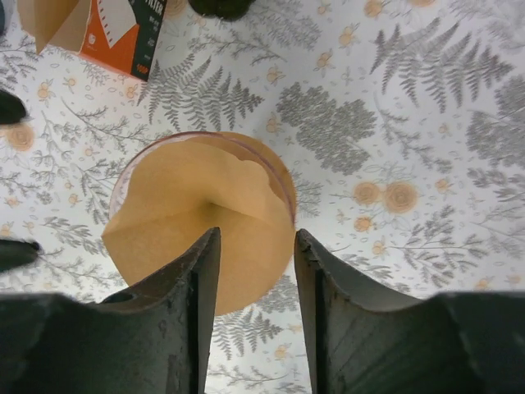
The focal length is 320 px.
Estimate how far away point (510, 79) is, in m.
0.364
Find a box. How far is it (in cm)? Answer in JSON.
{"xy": [113, 33], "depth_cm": 30.8}
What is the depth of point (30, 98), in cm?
41.2
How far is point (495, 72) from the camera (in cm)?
36.4
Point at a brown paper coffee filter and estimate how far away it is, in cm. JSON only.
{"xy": [190, 186], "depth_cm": 22.2}
